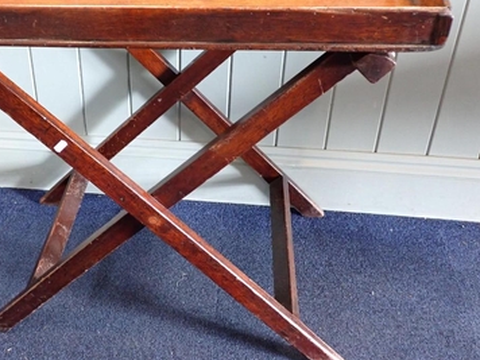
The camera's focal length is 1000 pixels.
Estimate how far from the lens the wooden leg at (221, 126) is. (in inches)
60.8

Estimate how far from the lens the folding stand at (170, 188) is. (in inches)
51.2

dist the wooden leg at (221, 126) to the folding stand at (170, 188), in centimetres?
26.9

